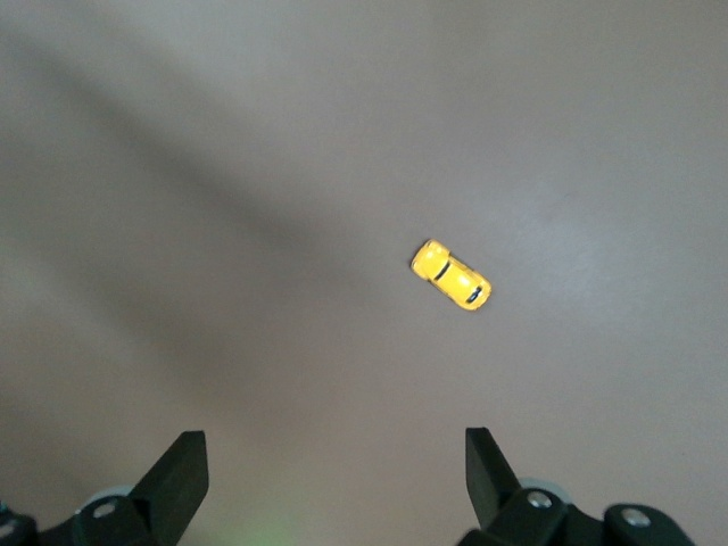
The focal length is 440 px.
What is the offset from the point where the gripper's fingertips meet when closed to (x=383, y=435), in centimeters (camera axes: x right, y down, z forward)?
(3.5, 16.6, 45.4)

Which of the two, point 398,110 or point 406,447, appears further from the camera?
point 406,447

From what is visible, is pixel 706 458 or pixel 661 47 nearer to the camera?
pixel 661 47

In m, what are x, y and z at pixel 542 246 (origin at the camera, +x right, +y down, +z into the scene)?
(0.223, -0.036, 0.560)

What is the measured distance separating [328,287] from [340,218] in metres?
0.09

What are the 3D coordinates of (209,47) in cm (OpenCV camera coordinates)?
(-20.7, -30.0, 57.5)

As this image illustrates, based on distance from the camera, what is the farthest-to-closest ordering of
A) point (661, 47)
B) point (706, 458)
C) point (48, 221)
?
point (48, 221)
point (706, 458)
point (661, 47)

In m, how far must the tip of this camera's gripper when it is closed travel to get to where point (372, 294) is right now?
0.43

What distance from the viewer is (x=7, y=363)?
2.203 ft

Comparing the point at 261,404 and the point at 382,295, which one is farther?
the point at 261,404

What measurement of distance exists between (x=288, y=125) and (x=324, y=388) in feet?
1.19

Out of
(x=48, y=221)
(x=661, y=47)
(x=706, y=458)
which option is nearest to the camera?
(x=661, y=47)

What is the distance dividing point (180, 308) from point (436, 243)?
37.2 cm

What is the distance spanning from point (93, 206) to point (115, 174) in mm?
57

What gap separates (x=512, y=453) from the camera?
59.9 cm

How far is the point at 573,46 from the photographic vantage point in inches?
20.64

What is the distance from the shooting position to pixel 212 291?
620 mm

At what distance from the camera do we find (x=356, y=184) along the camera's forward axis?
0.58 metres

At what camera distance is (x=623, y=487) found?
587mm

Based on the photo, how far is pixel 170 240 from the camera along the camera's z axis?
617 millimetres

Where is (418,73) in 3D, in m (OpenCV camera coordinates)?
(0.064, -0.253, 0.550)

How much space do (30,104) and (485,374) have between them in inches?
29.01

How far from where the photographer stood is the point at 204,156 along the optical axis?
0.60m

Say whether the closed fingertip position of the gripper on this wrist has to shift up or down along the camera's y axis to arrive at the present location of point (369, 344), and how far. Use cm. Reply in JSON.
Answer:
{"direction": "down", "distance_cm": 3.5}

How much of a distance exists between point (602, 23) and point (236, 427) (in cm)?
71.4

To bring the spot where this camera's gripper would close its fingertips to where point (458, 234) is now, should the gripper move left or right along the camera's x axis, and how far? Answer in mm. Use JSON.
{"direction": "right", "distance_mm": 130}

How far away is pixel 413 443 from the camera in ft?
2.02
